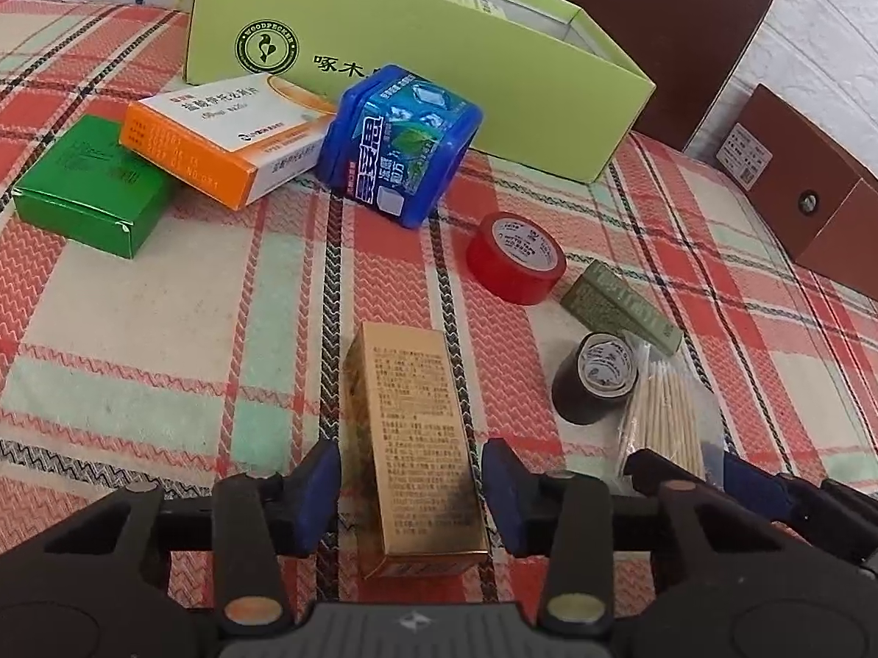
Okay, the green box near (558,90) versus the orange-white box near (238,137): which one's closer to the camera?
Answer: orange-white box
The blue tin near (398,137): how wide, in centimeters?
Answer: 6.0
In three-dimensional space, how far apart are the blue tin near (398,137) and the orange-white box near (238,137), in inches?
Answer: 2.7
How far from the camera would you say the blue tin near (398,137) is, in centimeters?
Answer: 22.9
